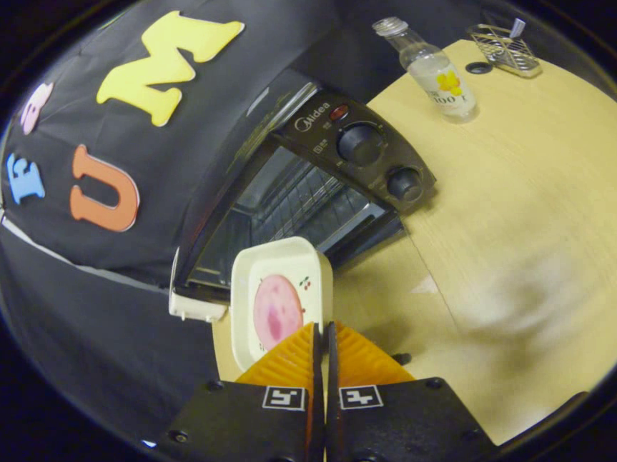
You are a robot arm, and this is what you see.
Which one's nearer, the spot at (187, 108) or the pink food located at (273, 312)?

The pink food located at (273, 312)

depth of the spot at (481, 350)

Approximately 14.2 centimetres

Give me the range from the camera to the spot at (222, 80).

Approximately 36.2 centimetres

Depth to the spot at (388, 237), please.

Approximately 25.5 centimetres

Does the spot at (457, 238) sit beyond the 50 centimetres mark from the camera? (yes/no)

No

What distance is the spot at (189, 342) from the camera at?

Approximately 85.6 centimetres

